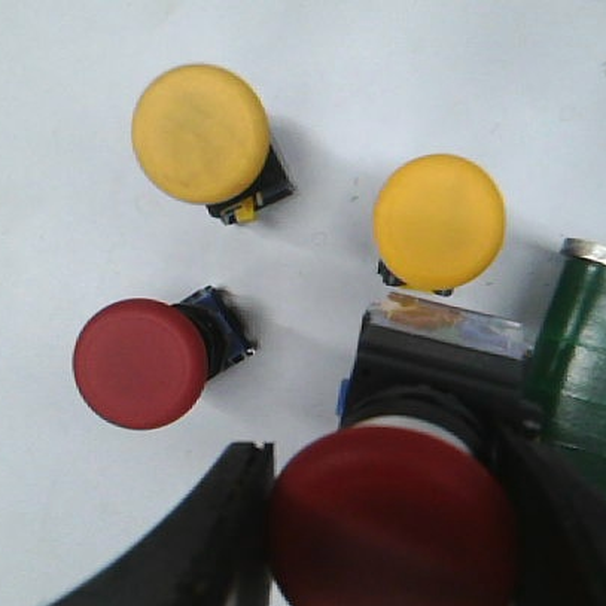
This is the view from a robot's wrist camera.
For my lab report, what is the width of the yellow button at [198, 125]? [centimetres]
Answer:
I'd put it at 3.8 centimetres.
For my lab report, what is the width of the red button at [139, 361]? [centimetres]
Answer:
I'd put it at 3.8 centimetres.
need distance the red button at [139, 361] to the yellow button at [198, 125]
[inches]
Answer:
Roughly 2.7 inches.
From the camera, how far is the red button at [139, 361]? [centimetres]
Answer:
Maybe 21.3 centimetres.
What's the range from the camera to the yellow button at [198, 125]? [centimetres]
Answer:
About 20.6 centimetres from the camera.
